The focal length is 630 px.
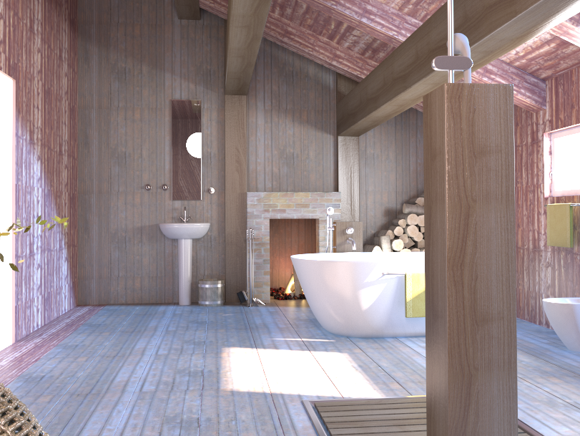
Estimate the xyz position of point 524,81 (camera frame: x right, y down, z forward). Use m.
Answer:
(2.10, -1.22, 5.67)

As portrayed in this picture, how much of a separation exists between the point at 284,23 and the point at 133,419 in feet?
16.4

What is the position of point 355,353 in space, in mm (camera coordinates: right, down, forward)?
(483, 992, 4681)

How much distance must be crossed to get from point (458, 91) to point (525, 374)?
2431 millimetres

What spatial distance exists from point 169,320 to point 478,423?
437 cm

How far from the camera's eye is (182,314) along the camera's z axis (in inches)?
259

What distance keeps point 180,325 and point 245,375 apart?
79.9 inches

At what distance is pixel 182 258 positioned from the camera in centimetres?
730

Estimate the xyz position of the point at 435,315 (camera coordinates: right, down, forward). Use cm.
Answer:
(55, 36, 239)

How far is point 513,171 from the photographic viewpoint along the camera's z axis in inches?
90.2

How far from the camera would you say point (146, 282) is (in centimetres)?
750

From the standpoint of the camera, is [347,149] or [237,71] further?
[347,149]

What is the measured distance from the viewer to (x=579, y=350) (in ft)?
15.3

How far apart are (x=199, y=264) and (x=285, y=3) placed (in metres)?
3.13

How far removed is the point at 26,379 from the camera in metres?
3.98

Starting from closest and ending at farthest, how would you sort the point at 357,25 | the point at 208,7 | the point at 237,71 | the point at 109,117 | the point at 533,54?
1. the point at 533,54
2. the point at 357,25
3. the point at 237,71
4. the point at 208,7
5. the point at 109,117

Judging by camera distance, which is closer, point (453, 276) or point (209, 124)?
point (453, 276)

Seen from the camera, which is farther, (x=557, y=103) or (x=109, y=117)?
(x=109, y=117)

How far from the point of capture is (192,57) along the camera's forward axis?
7559 millimetres

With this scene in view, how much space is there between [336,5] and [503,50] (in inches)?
84.3

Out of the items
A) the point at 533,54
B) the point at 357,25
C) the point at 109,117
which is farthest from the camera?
the point at 109,117

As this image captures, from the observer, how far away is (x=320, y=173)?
7.74 m

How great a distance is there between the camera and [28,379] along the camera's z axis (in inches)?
157
